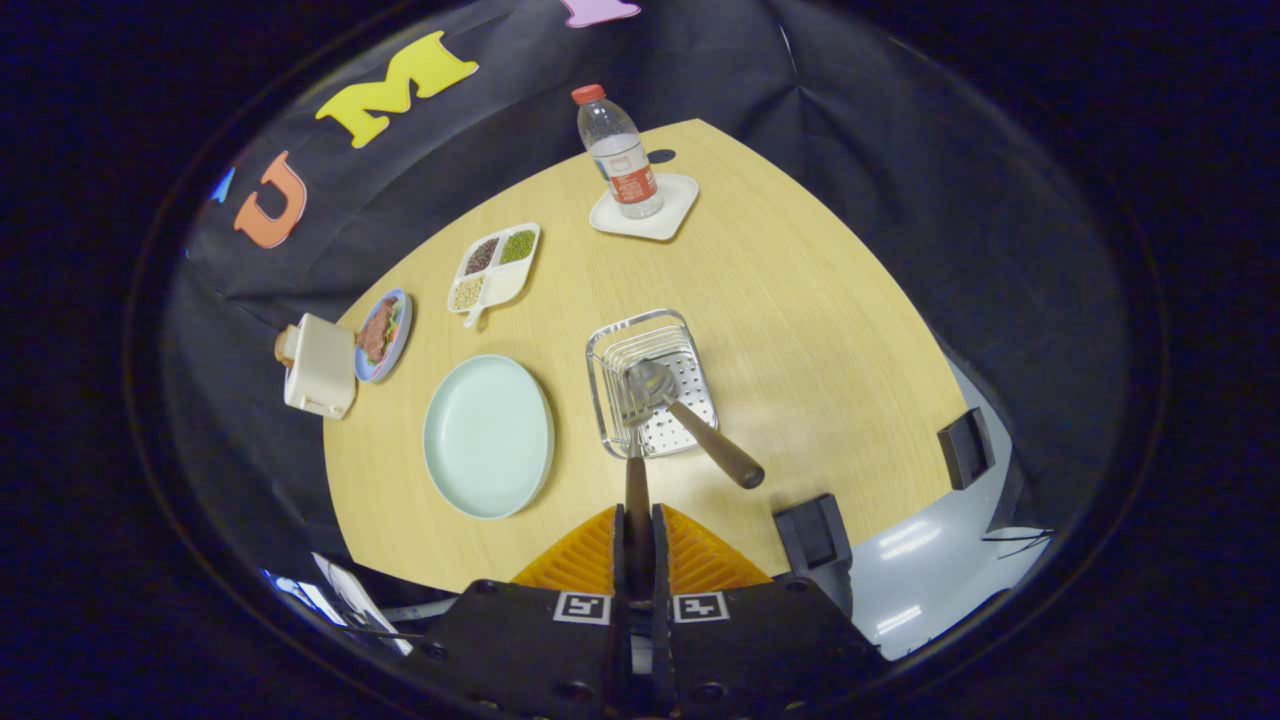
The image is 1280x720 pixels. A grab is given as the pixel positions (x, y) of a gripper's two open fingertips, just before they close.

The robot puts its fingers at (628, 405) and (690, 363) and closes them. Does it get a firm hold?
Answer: No

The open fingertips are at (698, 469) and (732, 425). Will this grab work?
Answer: Yes

